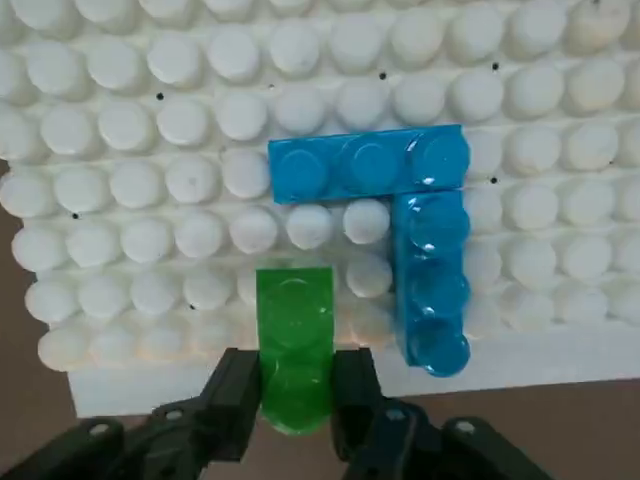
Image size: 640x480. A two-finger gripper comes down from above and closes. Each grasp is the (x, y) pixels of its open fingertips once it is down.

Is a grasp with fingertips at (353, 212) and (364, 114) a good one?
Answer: Yes

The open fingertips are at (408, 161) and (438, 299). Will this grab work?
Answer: No

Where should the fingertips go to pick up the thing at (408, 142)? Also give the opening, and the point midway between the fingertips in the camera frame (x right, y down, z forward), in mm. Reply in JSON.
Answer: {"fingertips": [[376, 253], [470, 244]], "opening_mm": 51, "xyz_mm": [54, 2, 208]}

